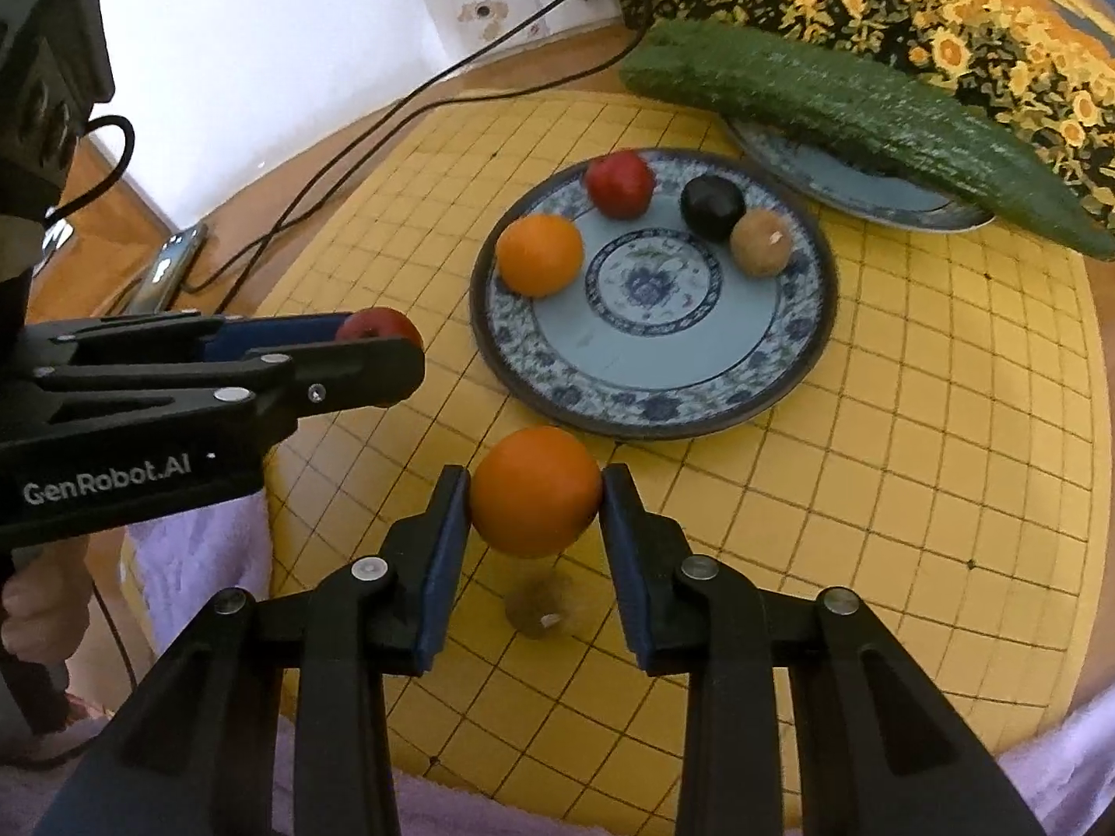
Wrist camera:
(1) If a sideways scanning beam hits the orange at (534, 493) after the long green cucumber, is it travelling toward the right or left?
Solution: left
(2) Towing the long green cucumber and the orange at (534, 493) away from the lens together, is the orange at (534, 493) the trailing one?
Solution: yes
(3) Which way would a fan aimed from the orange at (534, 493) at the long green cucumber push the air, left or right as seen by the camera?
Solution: right
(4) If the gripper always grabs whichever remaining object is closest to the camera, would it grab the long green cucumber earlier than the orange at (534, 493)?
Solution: no
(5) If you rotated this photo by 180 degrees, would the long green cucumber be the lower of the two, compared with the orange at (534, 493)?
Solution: yes
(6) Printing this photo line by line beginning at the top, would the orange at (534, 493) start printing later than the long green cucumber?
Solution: yes
